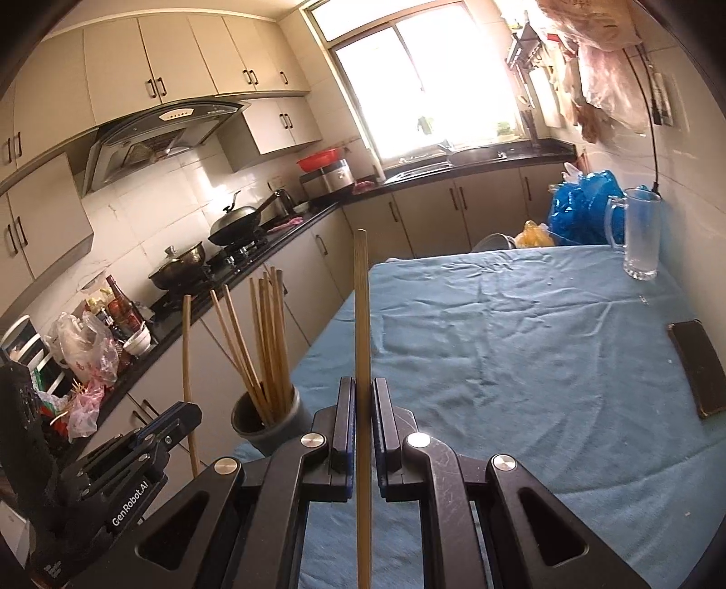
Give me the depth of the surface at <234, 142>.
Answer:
The surface at <234, 142> sits about 1.424 m away.
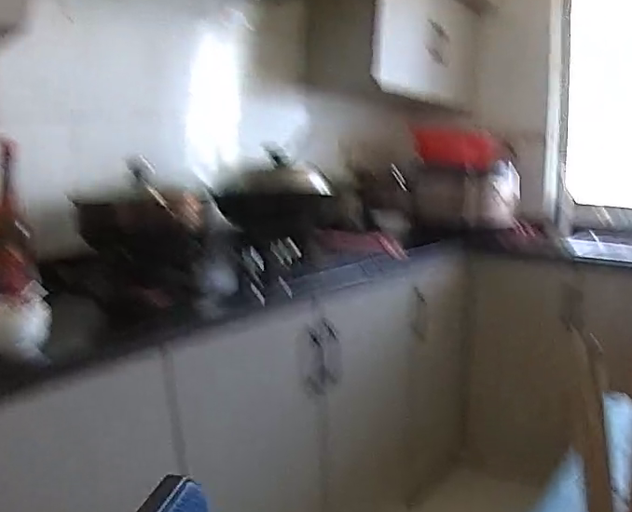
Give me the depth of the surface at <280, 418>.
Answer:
The surface at <280, 418> sits about 1.116 m away.
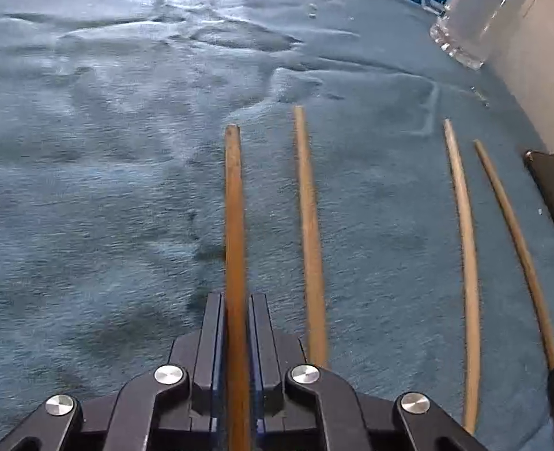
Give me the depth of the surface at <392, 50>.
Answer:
The surface at <392, 50> sits about 0.288 m away.
